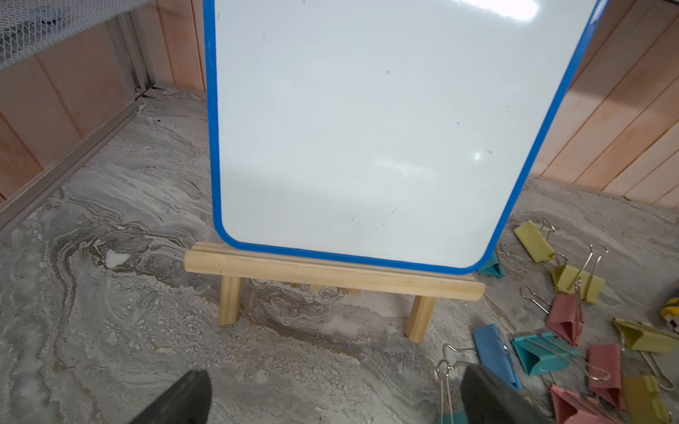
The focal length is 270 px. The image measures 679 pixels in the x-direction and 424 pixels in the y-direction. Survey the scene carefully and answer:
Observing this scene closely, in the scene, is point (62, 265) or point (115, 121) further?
point (115, 121)

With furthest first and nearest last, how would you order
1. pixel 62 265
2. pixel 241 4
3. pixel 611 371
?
pixel 611 371
pixel 62 265
pixel 241 4

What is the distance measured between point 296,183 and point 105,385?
0.199 meters

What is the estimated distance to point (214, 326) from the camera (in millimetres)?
229

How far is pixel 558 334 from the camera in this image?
292mm

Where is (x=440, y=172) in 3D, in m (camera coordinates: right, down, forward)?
(0.068, -0.025, 0.184)

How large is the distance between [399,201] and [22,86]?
457 millimetres

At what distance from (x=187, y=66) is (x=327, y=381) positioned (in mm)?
501

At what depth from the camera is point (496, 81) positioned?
164 mm

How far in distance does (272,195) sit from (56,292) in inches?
8.44

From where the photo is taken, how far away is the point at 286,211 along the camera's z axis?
18.4 centimetres

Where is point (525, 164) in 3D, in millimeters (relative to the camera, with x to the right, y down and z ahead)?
(123, -29, 180)

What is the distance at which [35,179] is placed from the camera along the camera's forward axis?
33.0cm

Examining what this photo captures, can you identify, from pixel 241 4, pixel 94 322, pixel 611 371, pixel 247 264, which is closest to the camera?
pixel 241 4

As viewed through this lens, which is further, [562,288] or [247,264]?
[562,288]

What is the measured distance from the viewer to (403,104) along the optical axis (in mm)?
164

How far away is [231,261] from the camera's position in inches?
7.21

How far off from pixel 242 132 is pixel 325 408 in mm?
203

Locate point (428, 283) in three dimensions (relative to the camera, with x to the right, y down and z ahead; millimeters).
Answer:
(67, 51, 201)

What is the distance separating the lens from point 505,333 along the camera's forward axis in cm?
28.3

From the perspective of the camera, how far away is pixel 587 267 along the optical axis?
370 mm

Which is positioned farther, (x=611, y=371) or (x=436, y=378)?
(x=611, y=371)

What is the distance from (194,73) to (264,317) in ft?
1.391
